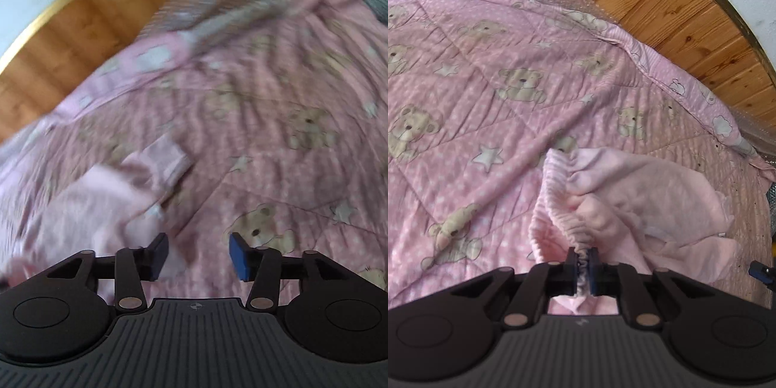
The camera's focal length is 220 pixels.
Q1. Give the depth of the surface at <706, 87> relative to the camera. Give it in metres. Round it. Format: JSON
A1. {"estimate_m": 0.39}

Q2. So how far away from us is the pink bear-print quilt at pixel <441, 98> in this picture in metres? Round it. Format: JSON
A2. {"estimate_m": 0.18}

Q3. Range to the surface at <723, 213> in metres? Round it. Format: JSON
A3. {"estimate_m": 0.33}

Q4. Distance, the small pale pink garment at pixel <644, 193> to the pink bear-print quilt at pixel <441, 98> in metres? Round it. Format: JSON
A4. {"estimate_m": 0.25}

Q5. How far from the surface at <557, 113> is the surface at <522, 206> in metres? Round it. Format: JSON
A5. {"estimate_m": 0.12}

